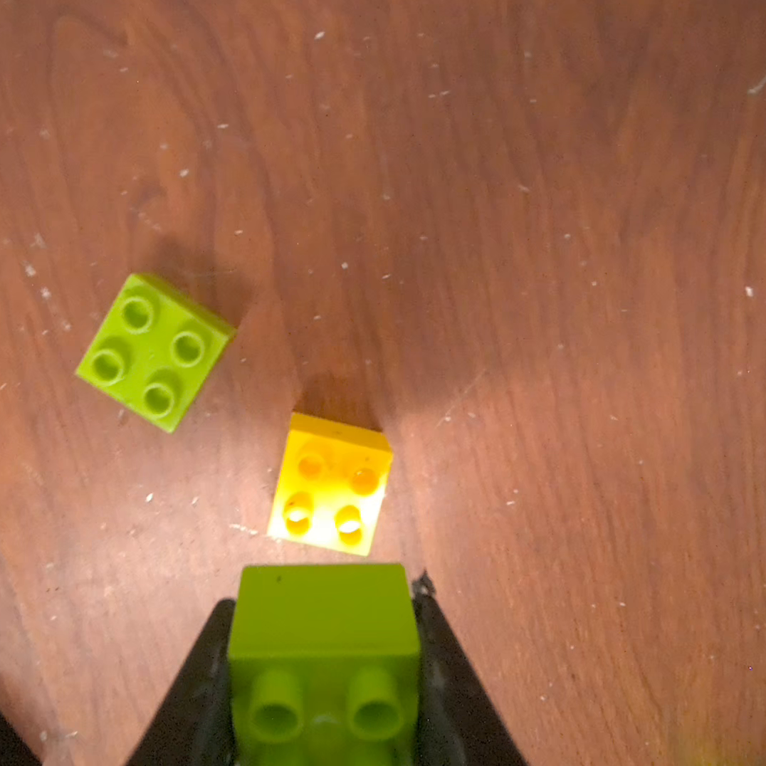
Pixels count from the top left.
If you stood where the camera is, facing the same way, which way, right or left, would you turn your head to look straight at the lime-green brick at (161, 340)?

left

If a cursor moved straight across the picture from right to left, would it pass the lime-green brick at (161, 340) before the yellow brick at (337, 459)?

no

If this photo were turned upside down, which would then appear higher in it: the lime-green brick at (161, 340) or the yellow brick at (337, 459)?

the yellow brick

